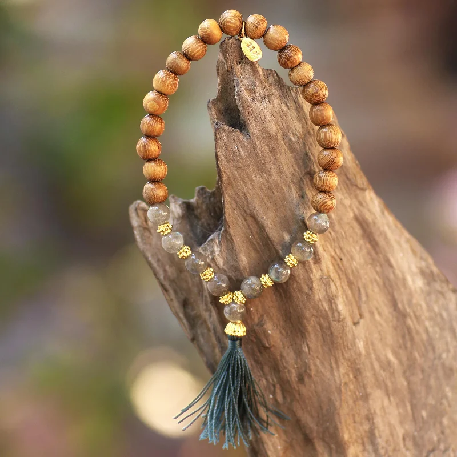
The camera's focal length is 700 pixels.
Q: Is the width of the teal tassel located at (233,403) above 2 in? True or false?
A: False.
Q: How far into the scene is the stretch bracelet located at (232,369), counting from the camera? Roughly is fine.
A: Approximately 15 cm.
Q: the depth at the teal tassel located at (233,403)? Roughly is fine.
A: Approximately 15 cm.
